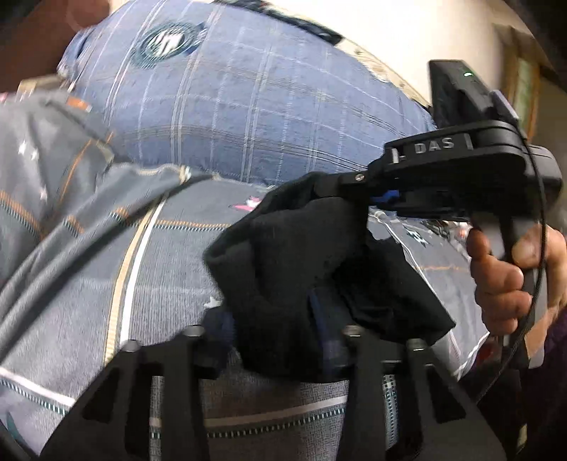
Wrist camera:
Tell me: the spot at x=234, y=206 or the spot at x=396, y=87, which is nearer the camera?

the spot at x=234, y=206

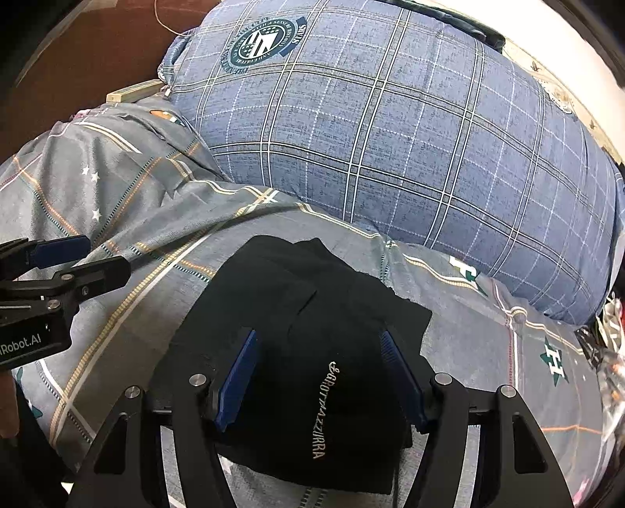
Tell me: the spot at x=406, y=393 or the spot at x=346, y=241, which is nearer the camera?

the spot at x=406, y=393

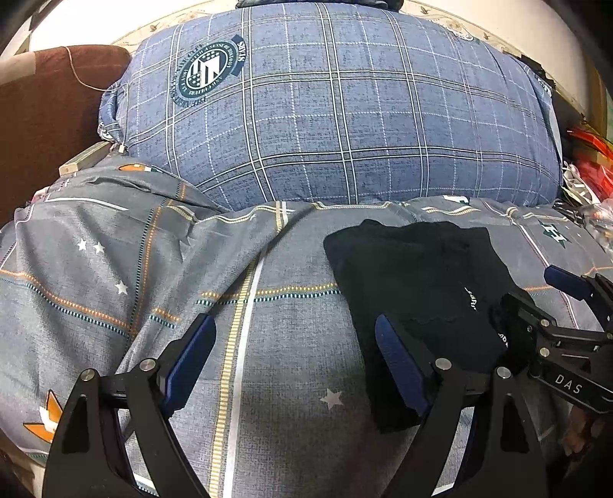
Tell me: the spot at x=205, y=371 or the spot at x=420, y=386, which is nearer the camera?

the spot at x=420, y=386

